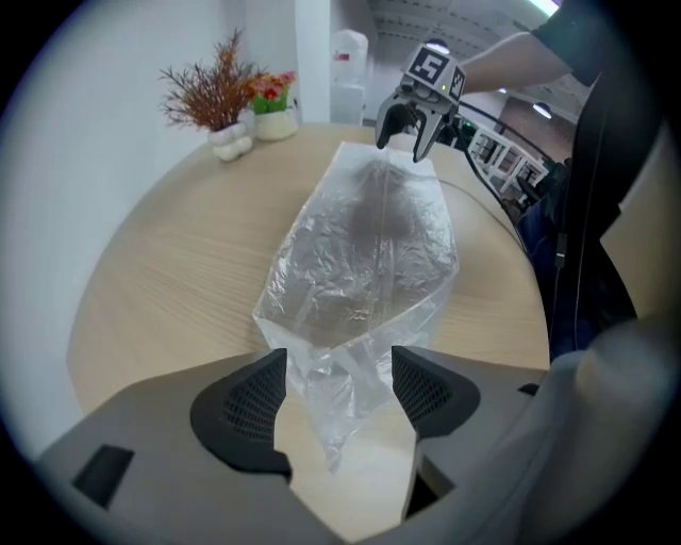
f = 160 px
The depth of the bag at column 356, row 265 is seven inches.
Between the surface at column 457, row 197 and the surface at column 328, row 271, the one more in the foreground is the surface at column 328, row 271.
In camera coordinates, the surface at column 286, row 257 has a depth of seven inches.
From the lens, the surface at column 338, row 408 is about five inches away.
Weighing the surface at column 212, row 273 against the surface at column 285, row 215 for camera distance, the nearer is the surface at column 212, row 273.
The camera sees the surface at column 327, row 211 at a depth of nine inches.
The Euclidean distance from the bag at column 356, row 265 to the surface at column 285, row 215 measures five inches.
